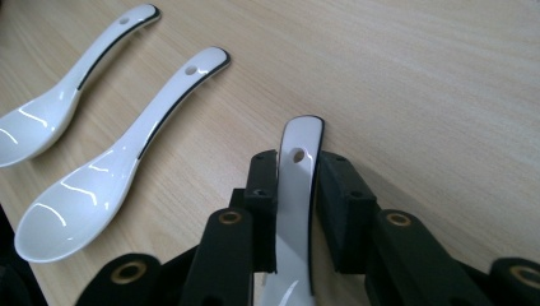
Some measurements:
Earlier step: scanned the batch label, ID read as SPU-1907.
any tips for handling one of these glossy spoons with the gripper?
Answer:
Grip it gently by the handle and don't drop it, since it's smooth and may slip or chip.
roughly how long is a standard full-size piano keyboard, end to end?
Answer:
A standard 88-key piano keyboard is about 1.2 m long.
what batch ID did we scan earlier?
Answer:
SPU-1907
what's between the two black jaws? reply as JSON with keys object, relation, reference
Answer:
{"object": "white spoon handle", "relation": "between", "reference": "black gripper jaws"}
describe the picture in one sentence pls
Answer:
Three glossy white spoons with dark edging are on a light wood-look surface, one of them with its handle between the jaws of a black gripper.
Which is at less depth: the table at <433, 82> or pixel <352, 203>?
Answer:
pixel <352, 203>
